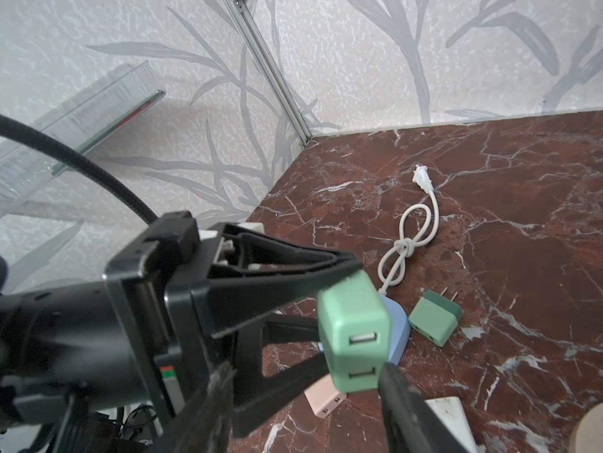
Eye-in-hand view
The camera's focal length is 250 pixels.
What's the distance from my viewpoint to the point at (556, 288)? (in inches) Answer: Estimated at 10.6 in.
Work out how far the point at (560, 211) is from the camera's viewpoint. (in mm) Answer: I'd say 314 mm.
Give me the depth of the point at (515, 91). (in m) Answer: The depth is 0.448 m.
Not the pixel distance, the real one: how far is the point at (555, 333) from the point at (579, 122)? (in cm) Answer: I'd say 31.5 cm.
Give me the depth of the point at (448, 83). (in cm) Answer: 50.3 cm or so.
